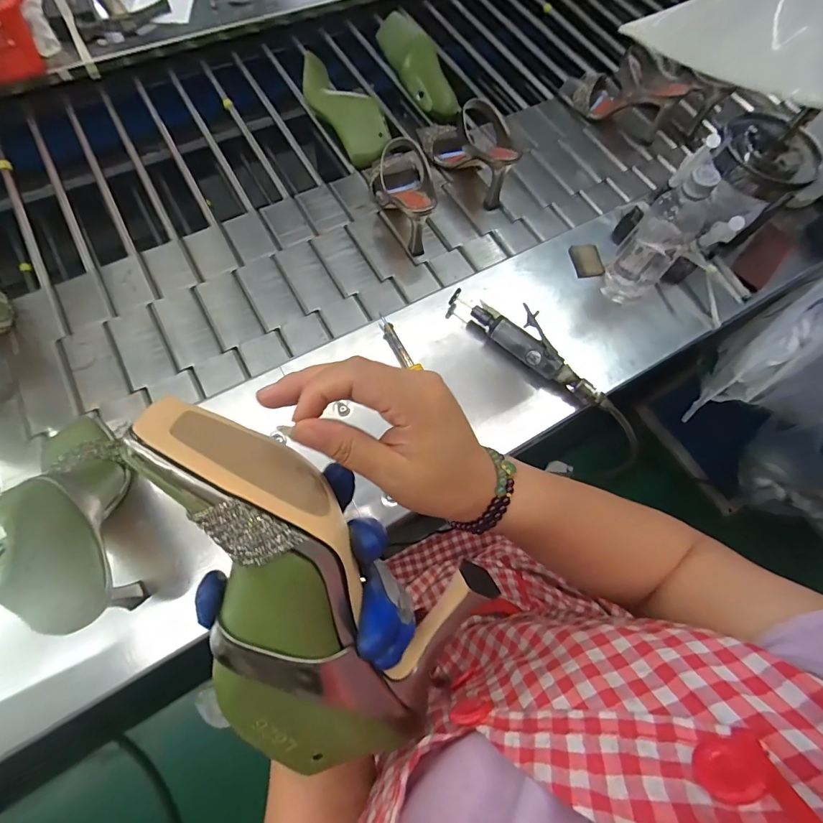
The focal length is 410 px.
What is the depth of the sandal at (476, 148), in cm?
71.5
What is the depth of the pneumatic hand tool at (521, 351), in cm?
54.8
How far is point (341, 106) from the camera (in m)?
0.720
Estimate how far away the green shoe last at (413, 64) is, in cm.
83.9
